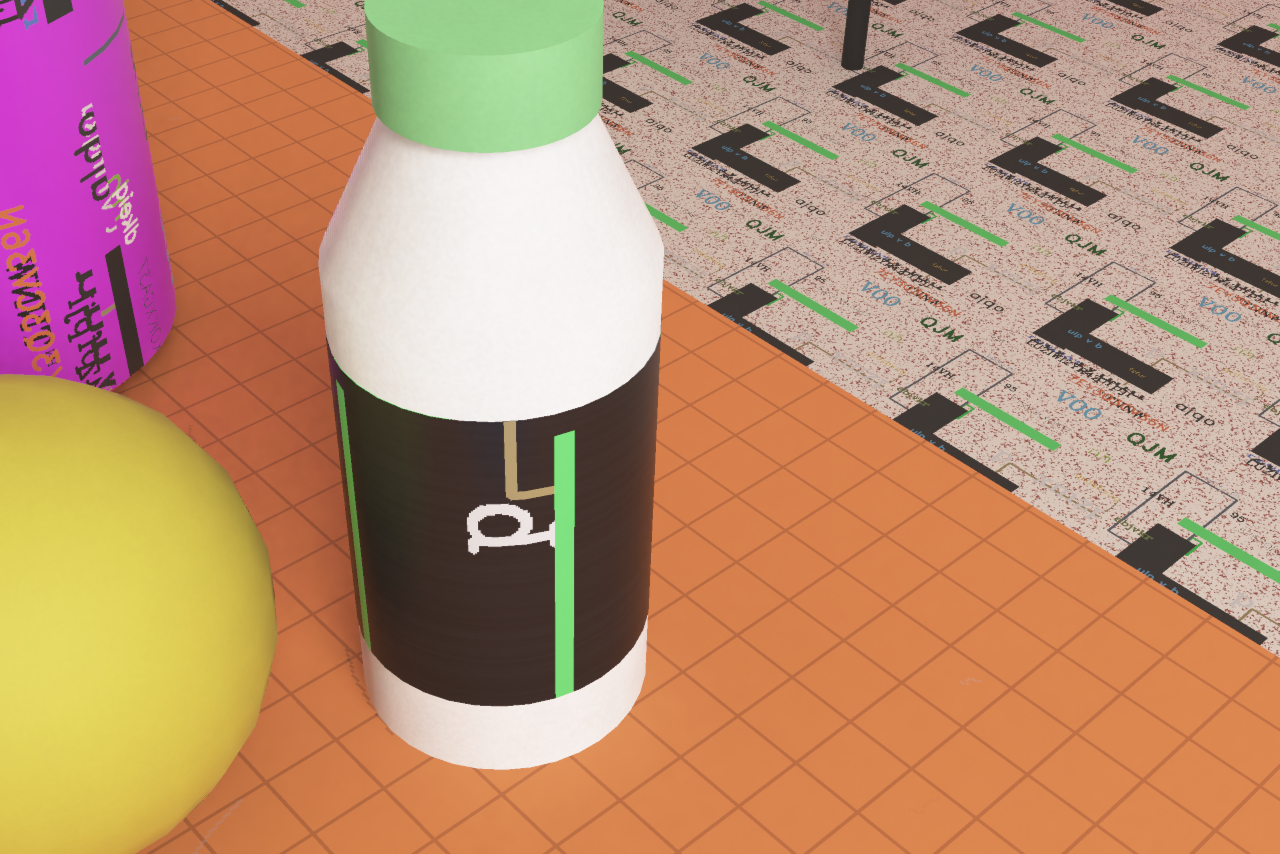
Input: depth of pixel 76,678
Measure in cm. A rough figure will do.
Output: roughly 20 centimeters
Input: Camera distance of the bottle at 495,383, in cm? A rough figure will do.
Output: roughly 21 centimeters
Input: Does the camera see pixel 331,612 from a shorter distance than pixel 358,488?
Output: nope
Input: Which is the more distant of pixel 78,623 and pixel 80,98?
Output: pixel 80,98
Input: What's the depth to pixel 1108,303, in cm? A rough figure will do.
Output: roughly 164 centimeters
Input: What's the depth to pixel 855,735, in cm? A rough figure will do.
Output: roughly 27 centimeters
